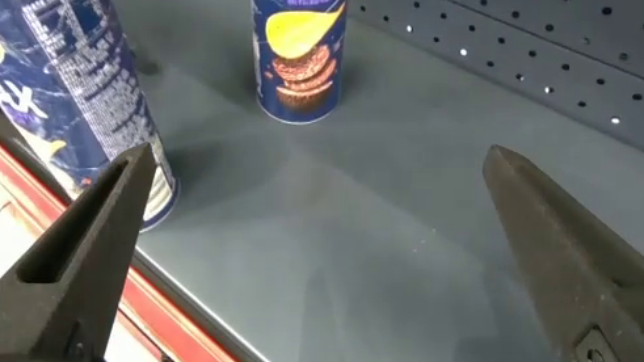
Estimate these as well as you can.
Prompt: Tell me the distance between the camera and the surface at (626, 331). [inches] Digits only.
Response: 2.9

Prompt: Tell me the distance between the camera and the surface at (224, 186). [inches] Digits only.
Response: 11.2

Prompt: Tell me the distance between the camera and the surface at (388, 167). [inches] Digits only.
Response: 11.9

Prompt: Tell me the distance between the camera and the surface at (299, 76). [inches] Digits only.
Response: 11.1

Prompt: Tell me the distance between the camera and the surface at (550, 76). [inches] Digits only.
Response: 13.2

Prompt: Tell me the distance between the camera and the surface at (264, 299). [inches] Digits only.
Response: 9.5

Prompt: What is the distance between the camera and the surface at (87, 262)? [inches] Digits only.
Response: 3.1

